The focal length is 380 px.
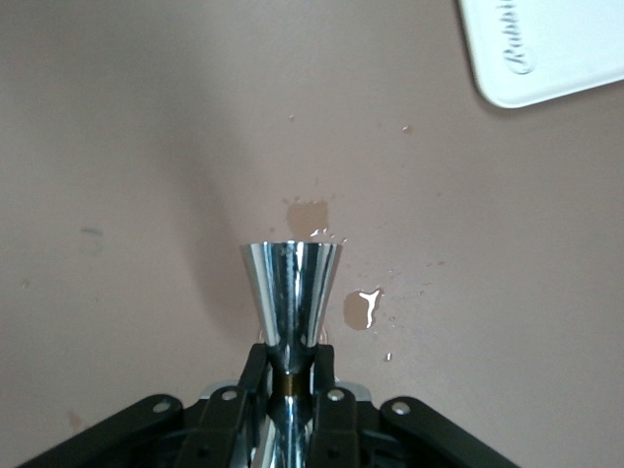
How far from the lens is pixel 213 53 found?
1.124ft

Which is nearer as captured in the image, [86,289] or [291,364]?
[291,364]

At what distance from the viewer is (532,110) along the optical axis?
1.189ft

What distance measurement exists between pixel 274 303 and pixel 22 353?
35.2 centimetres

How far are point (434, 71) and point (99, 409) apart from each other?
1.496ft

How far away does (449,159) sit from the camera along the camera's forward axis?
0.363 metres

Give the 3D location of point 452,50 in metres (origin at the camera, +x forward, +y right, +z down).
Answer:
(0.353, 0.131, -0.170)

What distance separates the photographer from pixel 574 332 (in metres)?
0.388

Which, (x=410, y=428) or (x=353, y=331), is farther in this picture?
(x=353, y=331)

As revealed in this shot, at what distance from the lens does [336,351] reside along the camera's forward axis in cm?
37.7

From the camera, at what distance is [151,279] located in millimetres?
360

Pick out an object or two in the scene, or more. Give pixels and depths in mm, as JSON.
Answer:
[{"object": "steel jigger", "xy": [294, 283], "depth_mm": 138}, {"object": "cream tray", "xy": [579, 66], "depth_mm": 359}]

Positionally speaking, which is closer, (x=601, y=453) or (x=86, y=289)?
(x=86, y=289)

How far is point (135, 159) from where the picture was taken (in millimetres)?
348

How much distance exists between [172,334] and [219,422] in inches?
11.55

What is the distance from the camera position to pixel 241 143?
35.2cm

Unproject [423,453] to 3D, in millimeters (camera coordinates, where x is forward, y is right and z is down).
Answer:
(97, 29, 57)

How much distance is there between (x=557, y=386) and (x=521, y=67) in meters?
0.325
